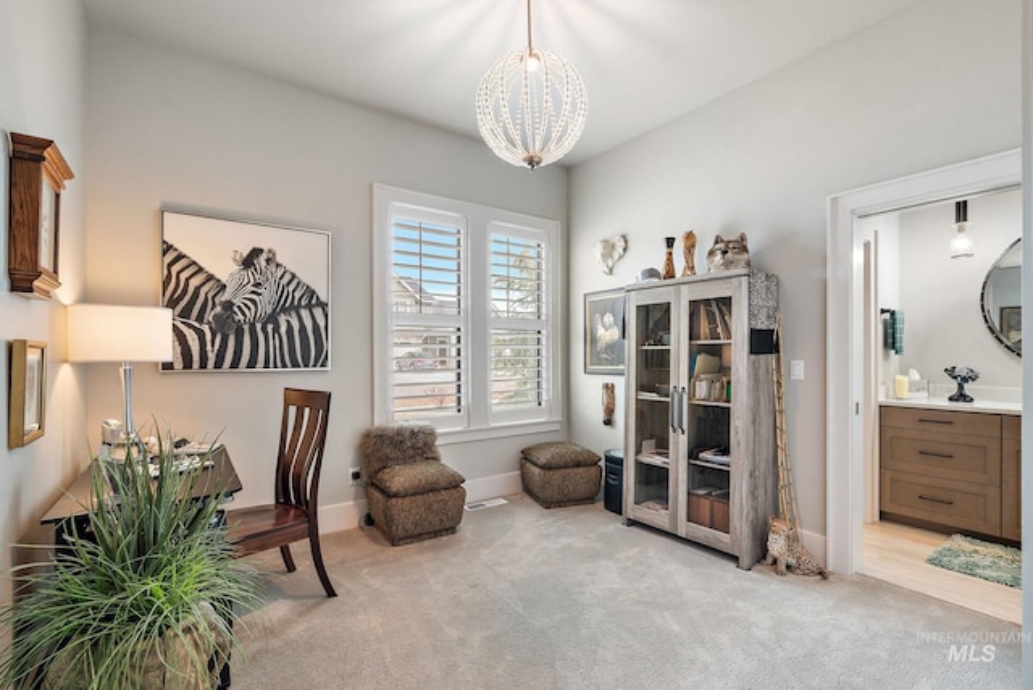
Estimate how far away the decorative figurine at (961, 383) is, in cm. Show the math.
Endpoints: (961, 366), (961, 403)
Actual size: about 26.9 cm
Apparent size = 403 - 366 = 37 px
Focal length: about 500 px
Distance from the camera = focal length * actual size / apparent size = 500 * 26.9 / 37 = 363.5 cm
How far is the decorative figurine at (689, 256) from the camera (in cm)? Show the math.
Endpoints: (689, 230), (689, 276)
Actual size: about 31.7 cm
Apparent size = 276 - 230 = 46 px
Distance from the camera = focal length * actual size / apparent size = 500 * 31.7 / 46 = 344.6 cm
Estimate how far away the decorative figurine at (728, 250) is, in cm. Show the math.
Endpoints: (706, 256), (750, 256)
Actual size: about 27.4 cm
Apparent size = 750 - 706 = 44 px
Distance from the camera = focal length * actual size / apparent size = 500 * 27.4 / 44 = 311.4 cm
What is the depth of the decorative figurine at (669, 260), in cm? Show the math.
Endpoints: (669, 236), (669, 279)
Actual size: about 31.0 cm
Apparent size = 279 - 236 = 43 px
Distance from the camera = focal length * actual size / apparent size = 500 * 31.0 / 43 = 360.5 cm
